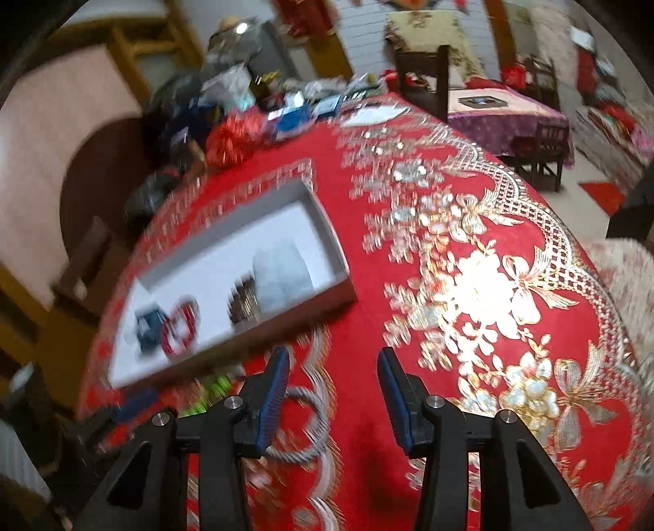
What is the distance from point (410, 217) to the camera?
255 millimetres

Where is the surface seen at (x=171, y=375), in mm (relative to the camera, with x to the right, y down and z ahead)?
(-173, 95, 227)

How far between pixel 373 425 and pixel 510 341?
115 mm

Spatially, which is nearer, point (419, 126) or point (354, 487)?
point (354, 487)

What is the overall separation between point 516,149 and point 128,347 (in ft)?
6.996

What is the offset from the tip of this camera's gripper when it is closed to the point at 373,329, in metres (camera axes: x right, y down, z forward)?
(0.034, -0.005, 0.065)

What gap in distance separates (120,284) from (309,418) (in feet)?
1.998

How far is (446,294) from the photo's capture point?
0.619ft

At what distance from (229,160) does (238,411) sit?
2.322 ft

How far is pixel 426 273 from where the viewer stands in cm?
20.7

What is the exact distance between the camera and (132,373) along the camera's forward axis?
265 millimetres

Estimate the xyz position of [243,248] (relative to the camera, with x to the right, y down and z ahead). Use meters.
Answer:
(-0.116, -0.056, 0.324)

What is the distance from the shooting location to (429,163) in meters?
0.307

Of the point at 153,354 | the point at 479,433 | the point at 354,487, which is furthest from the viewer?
the point at 153,354

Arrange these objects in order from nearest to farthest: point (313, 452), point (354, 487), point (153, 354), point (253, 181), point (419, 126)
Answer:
1. point (354, 487)
2. point (313, 452)
3. point (153, 354)
4. point (419, 126)
5. point (253, 181)

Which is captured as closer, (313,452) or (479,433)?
(479,433)

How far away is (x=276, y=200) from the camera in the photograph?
34.0 centimetres

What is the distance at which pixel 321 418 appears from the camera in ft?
0.542

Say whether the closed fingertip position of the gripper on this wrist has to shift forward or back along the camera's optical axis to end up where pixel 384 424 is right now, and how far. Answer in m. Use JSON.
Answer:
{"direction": "forward", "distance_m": 0.019}

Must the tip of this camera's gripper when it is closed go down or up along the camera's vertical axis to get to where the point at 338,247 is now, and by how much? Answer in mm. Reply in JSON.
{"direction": "up", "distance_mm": 73}

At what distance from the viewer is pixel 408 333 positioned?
182 millimetres

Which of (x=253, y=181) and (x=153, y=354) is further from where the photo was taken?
(x=253, y=181)

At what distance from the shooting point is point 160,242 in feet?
1.645

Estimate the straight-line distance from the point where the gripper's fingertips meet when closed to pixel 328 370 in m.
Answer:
0.063

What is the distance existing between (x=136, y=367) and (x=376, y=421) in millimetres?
327

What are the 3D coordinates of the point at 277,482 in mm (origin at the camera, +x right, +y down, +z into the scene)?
(-37, 141, 142)

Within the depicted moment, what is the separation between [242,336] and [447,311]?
6.67 inches
